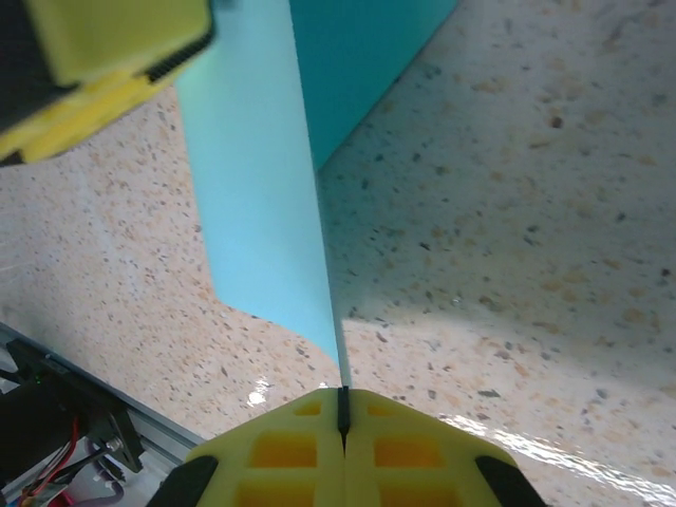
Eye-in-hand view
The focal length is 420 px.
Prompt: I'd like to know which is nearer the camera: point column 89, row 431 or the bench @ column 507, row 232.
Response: the bench @ column 507, row 232

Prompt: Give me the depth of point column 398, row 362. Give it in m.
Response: about 0.127 m

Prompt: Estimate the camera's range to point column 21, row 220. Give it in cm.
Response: about 26.4 cm

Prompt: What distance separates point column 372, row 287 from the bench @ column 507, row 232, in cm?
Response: about 4.3 cm

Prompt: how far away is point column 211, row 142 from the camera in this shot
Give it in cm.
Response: about 12.9 cm

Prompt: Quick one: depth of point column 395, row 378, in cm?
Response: about 13.1 cm

